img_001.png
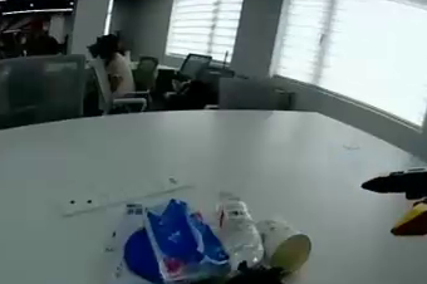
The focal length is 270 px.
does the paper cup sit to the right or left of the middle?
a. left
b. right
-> b.
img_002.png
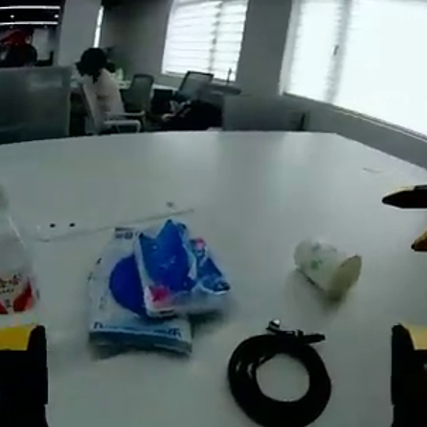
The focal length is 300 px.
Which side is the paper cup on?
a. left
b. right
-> b.
